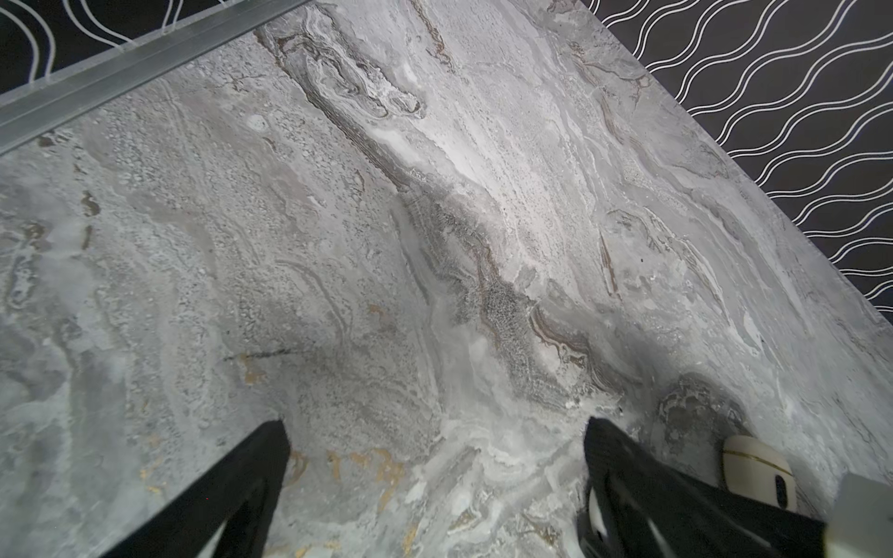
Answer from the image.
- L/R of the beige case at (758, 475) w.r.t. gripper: right
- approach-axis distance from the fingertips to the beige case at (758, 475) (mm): 67
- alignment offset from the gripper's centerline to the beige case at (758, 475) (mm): 223 right, 134 down
